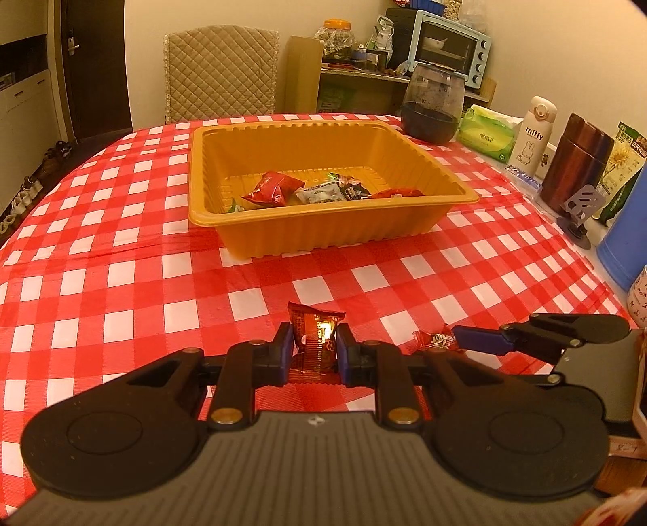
what depth is the white bottle located at [533, 131] at
Roughly is fine.
It's roughly 0.45 metres from the lens.
am i right that the quilted chair located at [220, 75] is further from camera than the green tissue pack located at [487, 135]
yep
What distance separates the surface at [497, 484] from the camera? Roughly is fine.
It's about 0.03 metres away.
So which is further, the red-and-gold wrapped candy located at [317, 323] or the surface at [344, 501]?
The red-and-gold wrapped candy located at [317, 323].
Would the surface at [111, 232] be more than 0.62 metres from the camera in this shot?
nope
Need the camera-distance difference: the surface at [263, 17] minus the surface at [475, 330]. Roughly is fine.
0.80 metres, approximately.
Nearer to camera: the orange tray located at [323, 238], or the surface at [128, 36]?
The orange tray located at [323, 238] is closer.
How far does the camera sit from the surface at [324, 302]? Roughly is fine.
0.25 metres from the camera.
